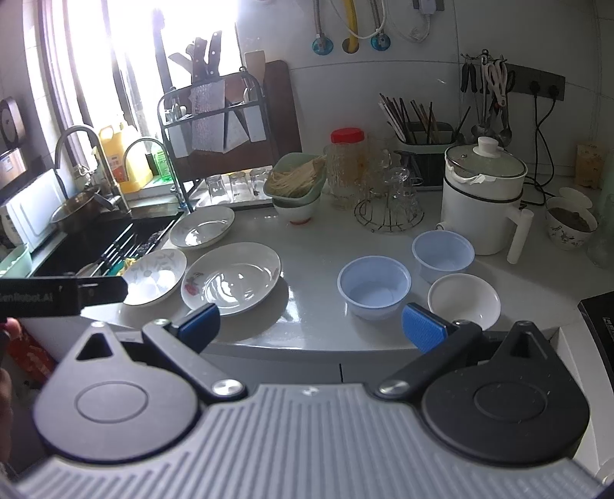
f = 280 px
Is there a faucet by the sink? Yes, there is.
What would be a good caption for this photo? Two dark robot grippers reach toward a kitchen counter set with plates and bowls.
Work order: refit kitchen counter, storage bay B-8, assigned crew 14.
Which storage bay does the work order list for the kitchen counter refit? The work order lists storage bay B-8.
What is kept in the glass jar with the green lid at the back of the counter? The jar's lid is red, not green.
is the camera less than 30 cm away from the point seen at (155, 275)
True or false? False.
